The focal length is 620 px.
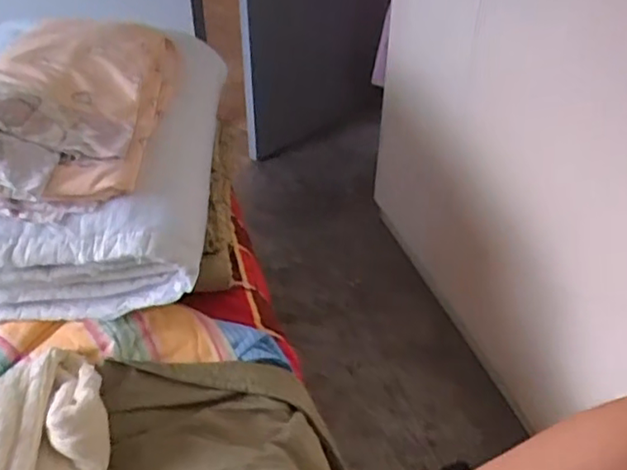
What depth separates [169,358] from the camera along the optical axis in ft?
3.269

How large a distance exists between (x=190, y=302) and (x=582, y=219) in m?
0.652

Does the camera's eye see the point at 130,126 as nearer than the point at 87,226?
No

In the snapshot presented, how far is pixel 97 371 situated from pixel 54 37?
25.66 inches

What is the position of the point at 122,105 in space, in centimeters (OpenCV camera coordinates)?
(-33.7, -22.9, 107.7)

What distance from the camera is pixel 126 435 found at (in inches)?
35.00

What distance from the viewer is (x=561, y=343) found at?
44.91 inches

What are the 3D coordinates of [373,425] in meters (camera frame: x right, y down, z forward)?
(0.135, 0.432, 1.438)

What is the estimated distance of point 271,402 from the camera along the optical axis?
3.152ft

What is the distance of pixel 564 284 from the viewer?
103.8 cm

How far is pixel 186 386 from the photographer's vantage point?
94.9 centimetres

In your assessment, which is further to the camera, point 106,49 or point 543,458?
point 106,49

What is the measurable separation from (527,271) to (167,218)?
60.9 centimetres

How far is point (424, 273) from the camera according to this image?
6.004ft

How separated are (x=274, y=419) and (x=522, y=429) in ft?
2.397

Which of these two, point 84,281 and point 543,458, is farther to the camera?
point 84,281

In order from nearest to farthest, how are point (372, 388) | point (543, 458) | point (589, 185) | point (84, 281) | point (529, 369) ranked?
point (543, 458), point (589, 185), point (84, 281), point (529, 369), point (372, 388)

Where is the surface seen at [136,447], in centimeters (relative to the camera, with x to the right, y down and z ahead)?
(-25.3, 30.3, 88.4)

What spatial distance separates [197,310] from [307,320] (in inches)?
23.54

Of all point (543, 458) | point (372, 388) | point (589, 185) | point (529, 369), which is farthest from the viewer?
point (372, 388)

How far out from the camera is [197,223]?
1068 millimetres

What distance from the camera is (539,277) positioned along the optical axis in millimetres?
1070

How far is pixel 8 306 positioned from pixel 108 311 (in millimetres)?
171
